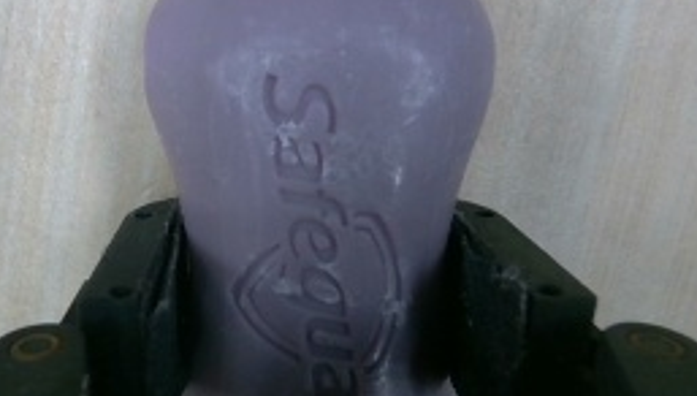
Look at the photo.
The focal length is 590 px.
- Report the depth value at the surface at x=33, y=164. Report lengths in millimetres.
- ~97mm
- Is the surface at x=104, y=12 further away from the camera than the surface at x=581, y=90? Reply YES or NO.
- NO
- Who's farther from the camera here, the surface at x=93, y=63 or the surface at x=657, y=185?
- the surface at x=657, y=185
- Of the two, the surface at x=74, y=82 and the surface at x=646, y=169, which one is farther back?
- the surface at x=646, y=169
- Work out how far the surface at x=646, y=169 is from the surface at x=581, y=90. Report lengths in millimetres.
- ~21mm
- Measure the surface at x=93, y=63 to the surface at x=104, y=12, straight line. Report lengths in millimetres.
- ~9mm
